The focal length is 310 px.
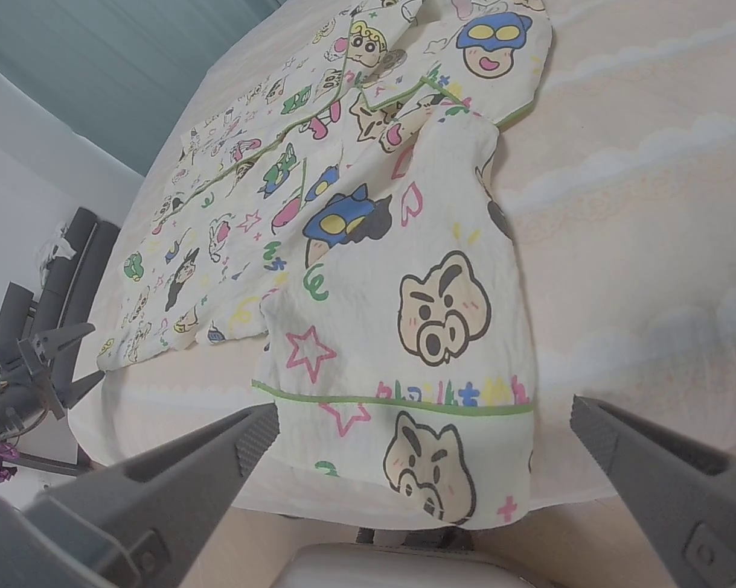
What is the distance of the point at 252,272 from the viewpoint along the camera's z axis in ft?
0.60

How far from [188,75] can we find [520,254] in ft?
6.87

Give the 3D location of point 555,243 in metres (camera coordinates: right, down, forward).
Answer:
(0.076, -0.019, 0.112)

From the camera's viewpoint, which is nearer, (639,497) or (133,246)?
(639,497)

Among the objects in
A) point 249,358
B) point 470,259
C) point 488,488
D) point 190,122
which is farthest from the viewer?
point 190,122

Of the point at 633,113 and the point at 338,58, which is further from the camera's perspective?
the point at 338,58

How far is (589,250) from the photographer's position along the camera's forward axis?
0.10 meters

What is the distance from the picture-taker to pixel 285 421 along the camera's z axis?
0.15 m

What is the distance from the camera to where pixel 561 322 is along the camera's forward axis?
10.4cm

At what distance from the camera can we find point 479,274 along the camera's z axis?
0.12 meters

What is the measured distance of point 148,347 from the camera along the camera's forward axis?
0.984ft

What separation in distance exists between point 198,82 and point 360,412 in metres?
2.08

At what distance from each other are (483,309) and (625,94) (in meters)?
0.14

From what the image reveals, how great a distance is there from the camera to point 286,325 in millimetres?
155

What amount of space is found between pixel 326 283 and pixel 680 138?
0.614 ft

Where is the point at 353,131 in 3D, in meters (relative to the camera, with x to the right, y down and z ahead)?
(-0.014, -0.123, 0.219)

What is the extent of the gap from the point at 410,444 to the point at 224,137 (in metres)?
0.48

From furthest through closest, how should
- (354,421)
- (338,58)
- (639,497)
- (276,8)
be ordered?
(276,8) > (338,58) > (354,421) > (639,497)

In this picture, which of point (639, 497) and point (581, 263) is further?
point (581, 263)

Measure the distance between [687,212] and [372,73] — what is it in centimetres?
25.6

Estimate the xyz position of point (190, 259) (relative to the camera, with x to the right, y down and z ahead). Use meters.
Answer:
(-0.180, -0.031, 0.298)

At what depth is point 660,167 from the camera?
90 millimetres

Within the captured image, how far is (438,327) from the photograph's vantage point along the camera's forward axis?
124 mm
